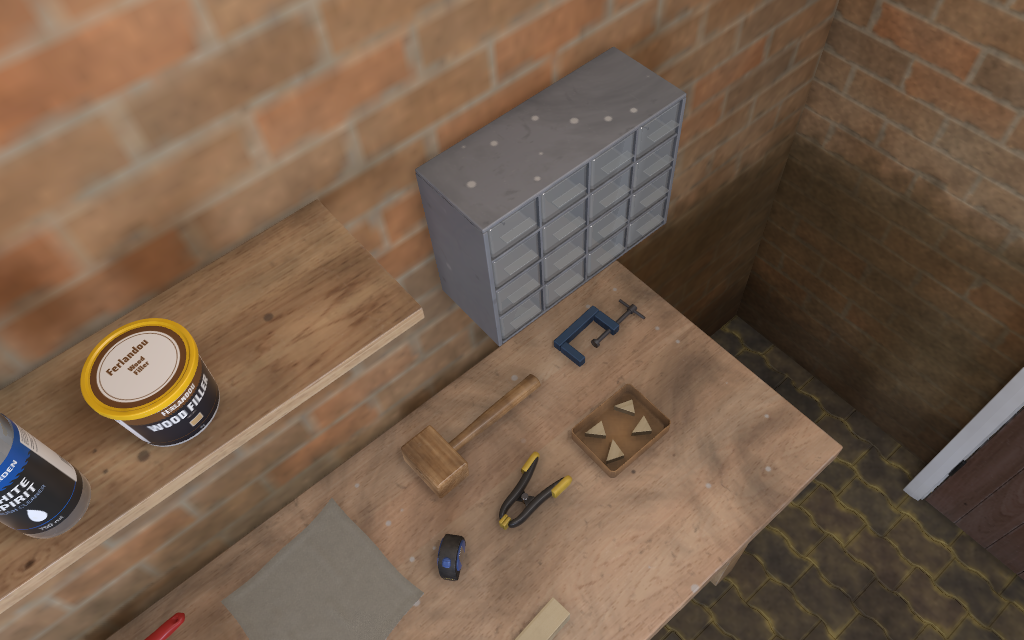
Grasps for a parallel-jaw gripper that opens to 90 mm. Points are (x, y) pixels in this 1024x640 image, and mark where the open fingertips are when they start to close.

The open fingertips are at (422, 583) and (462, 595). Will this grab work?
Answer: No

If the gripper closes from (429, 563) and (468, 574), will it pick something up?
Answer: Yes

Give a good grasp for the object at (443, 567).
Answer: [[434, 553], [468, 559]]

